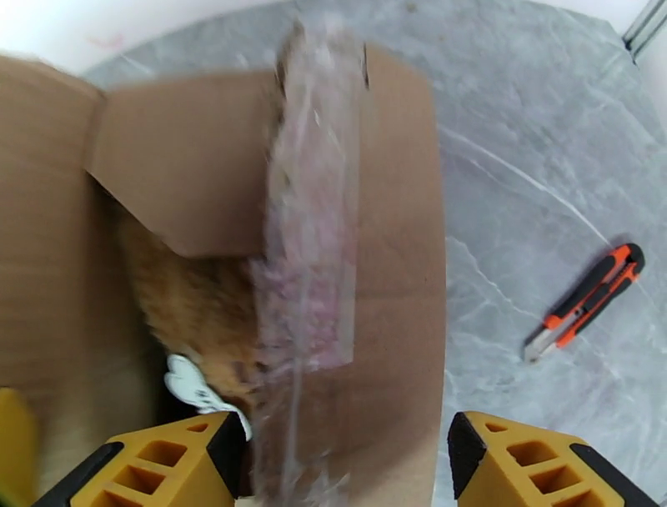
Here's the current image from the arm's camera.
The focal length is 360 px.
### Down or up in the picture: which way must the white bone-shaped tag located at x=186, y=383 go to end up at the box located at x=177, y=147? Return JSON.
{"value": "up"}

### The box located at x=177, y=147 is the target. Does the white bone-shaped tag located at x=186, y=383 need to go farther from the camera or closer to it to reach it? Answer with one word. Return JSON.
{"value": "closer"}

### Which horizontal direction, as seen in the wrist camera image, should the box located at x=177, y=147 be moved so it's aligned with the gripper? Return JSON.
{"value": "right"}

### In this photo, is the gripper on the right or the left side of the white bone-shaped tag located at x=186, y=383? Return JSON.
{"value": "right"}

